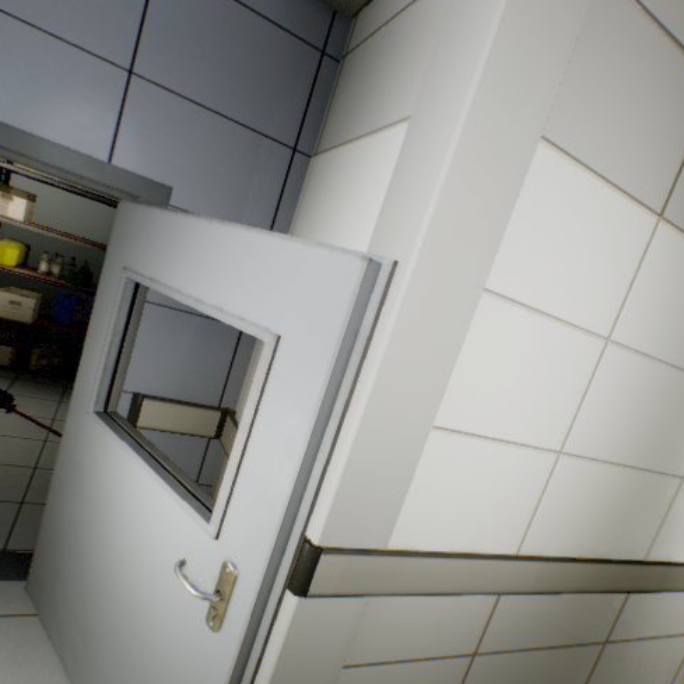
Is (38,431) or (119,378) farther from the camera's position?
(38,431)

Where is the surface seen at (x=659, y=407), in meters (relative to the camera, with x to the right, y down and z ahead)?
(1.46, 0.31, 2.14)

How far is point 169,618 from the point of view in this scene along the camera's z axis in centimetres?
145

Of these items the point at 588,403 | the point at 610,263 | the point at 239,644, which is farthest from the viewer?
the point at 588,403

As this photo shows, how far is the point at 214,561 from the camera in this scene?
1351 mm

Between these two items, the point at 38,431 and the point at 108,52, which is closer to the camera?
the point at 108,52

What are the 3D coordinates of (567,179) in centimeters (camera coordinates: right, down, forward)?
(75, -54, 158)

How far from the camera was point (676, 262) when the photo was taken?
1.94 metres

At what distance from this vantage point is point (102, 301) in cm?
199

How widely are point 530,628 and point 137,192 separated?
2.79 metres

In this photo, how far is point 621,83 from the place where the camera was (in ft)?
5.21

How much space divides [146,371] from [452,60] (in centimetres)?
191

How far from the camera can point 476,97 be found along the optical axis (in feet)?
4.34

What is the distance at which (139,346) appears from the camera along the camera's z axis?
226cm

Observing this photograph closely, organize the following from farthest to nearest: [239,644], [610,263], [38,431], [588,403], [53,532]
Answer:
[38,431] > [53,532] > [588,403] > [610,263] > [239,644]

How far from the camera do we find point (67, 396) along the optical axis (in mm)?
4793

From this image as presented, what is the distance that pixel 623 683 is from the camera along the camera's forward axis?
268cm

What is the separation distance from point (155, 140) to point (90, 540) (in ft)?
6.00

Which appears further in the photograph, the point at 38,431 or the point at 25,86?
the point at 38,431

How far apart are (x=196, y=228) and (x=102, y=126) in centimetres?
87

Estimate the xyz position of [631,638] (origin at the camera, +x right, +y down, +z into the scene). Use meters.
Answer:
(1.66, 1.71, 2.58)

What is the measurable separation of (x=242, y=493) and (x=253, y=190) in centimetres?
162

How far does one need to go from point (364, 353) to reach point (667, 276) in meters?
1.50
